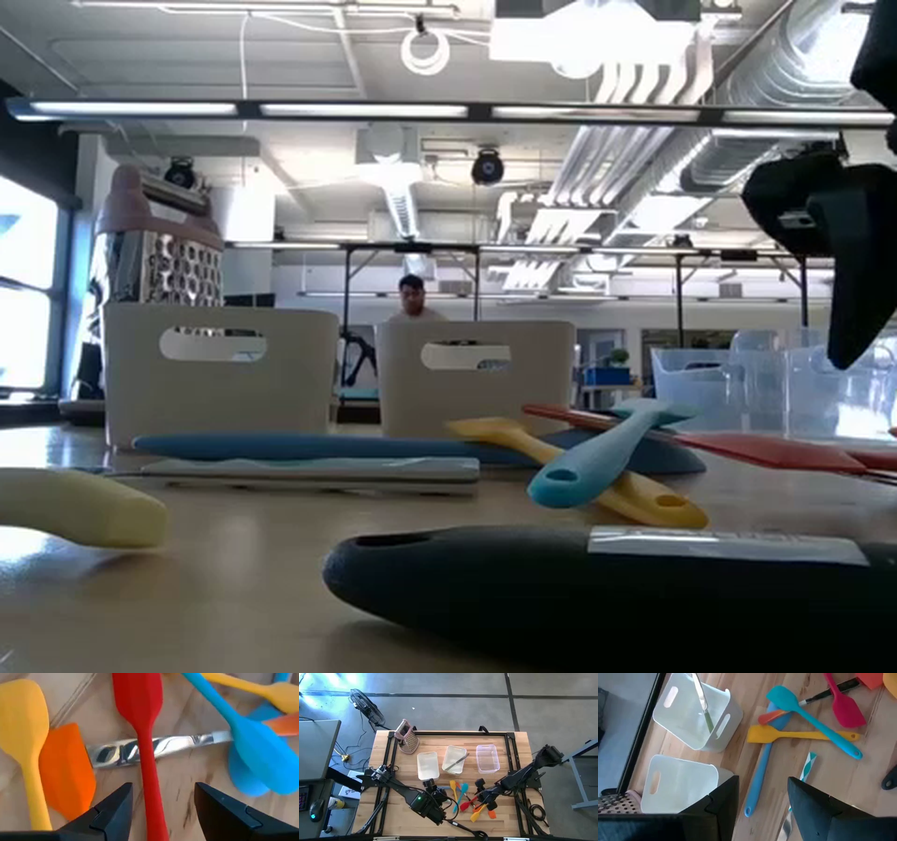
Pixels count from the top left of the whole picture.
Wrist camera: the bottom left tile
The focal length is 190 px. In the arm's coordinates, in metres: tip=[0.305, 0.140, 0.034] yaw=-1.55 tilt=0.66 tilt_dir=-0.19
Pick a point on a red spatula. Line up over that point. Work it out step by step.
Red spatula: pixel (143, 739)
Where the gripper would land: (155, 794)
Gap right in the image ~ -0.009 m
Gap up in the image ~ 0.040 m
Image right, in the arm's axes = (cos(yaw), sin(yaw)) = (cos(-1.55), sin(-1.55)) = (0.021, -1.000)
Image up, in the arm's axes = (-sin(yaw), cos(yaw)) = (1.000, 0.021)
Move = gap right * image right + gap up * image up = -0.009 * (0.021, -1.000) + 0.040 * (1.000, 0.021) = (0.040, 0.010) m
New position = tip + move = (0.305, 0.140) + (0.040, 0.010) = (0.345, 0.150) m
Length of the move = sqrt(0.040**2 + 0.010**2) = 0.041 m
Lined up before moving (within 0.02 m)? 0.041 >= 0.02, so no
